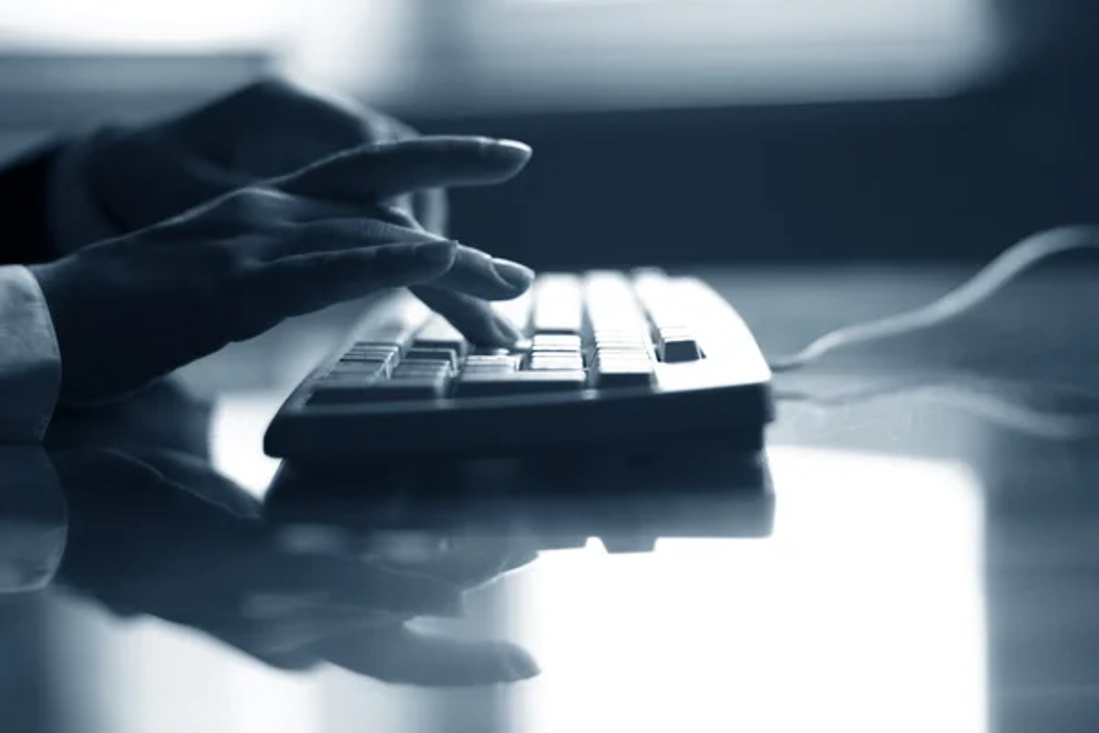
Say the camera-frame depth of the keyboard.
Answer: 69.7cm
